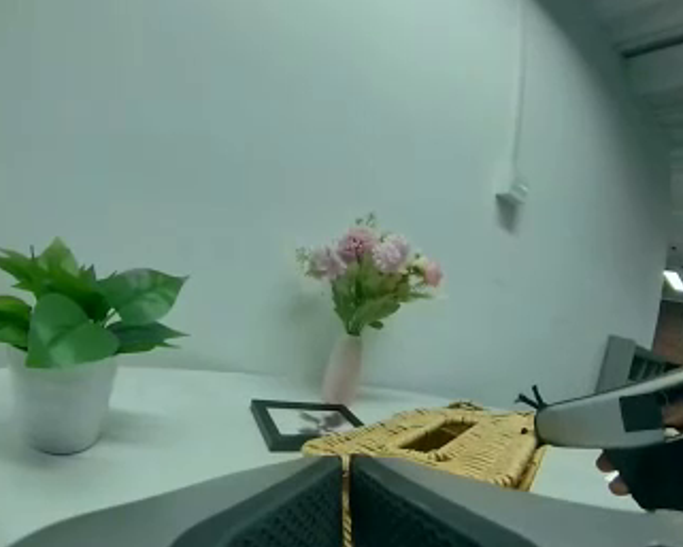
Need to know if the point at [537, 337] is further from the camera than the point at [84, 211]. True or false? True.
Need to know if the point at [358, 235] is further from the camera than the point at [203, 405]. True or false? True.
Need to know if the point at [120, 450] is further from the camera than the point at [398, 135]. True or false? False.
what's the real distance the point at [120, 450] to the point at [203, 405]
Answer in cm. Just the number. 15.3
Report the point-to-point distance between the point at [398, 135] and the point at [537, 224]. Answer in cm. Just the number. 57.8
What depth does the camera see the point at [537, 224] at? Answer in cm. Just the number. 95.0
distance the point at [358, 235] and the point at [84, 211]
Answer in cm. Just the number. 45.9
